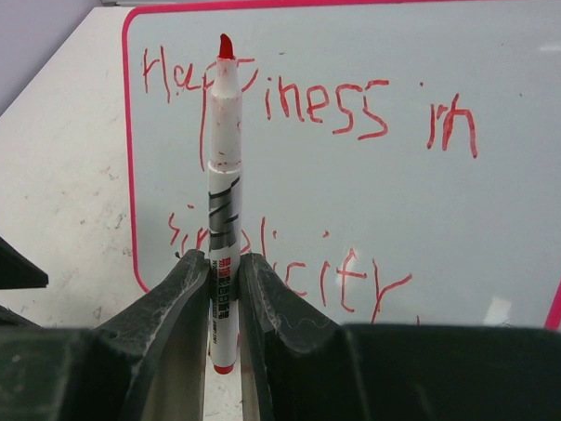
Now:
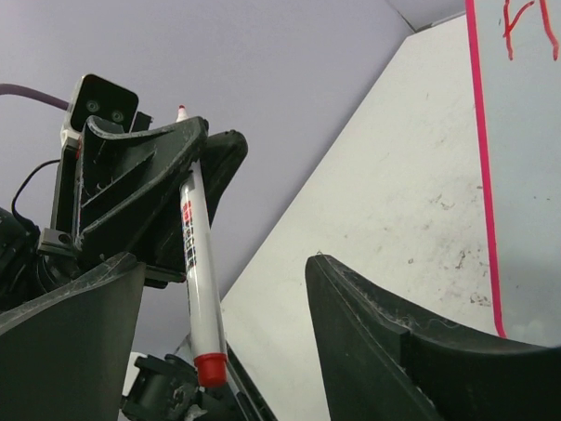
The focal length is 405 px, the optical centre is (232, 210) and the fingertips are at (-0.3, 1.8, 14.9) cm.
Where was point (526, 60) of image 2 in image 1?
[154, 96]
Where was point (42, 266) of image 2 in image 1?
out of view
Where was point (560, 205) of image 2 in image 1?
[167, 194]
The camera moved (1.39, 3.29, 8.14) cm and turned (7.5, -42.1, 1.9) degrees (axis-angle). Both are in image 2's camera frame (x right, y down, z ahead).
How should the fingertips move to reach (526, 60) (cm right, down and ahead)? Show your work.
Match in image 1: (154, 96)
Lens distortion: small
With the camera's turn undone = (154, 96) rotated by (-7.5, 42.1, -1.9) degrees = (472, 139)
Disparity in y = 139 - 60 = 79 px
Pixels from centre = 139 - 210 = -71 px
Depth = (focal length * move down - pixels from centre * move ahead) / disparity = (405 * 3.29 - (-71) * 8.14) / 79 = (1332.45 - (-577.94)) / 79 = 1910.39 / 79 = 24.2 cm
Right of the camera: about 17.9 cm
Down from the camera: about -9.1 cm
From the fingertips = (right, down, depth) - fingertips = (17.9, -9.1, 24.2) - (-0.3, 1.8, 14.9) = (18.2, -10.9, 9.3) cm
Between the fingers? no
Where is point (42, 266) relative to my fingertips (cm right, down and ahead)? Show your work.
Match in image 1: out of view, so can't triangulate
Estimated depth: about 25.7 cm
Right of the camera: about -12.2 cm
Down from the camera: about 3.6 cm
From the fingertips = (right, down, depth) - fingertips = (-12.2, 3.6, 25.7) - (-0.3, 1.8, 14.9) = (-11.9, 1.8, 10.8) cm
Between the fingers? no
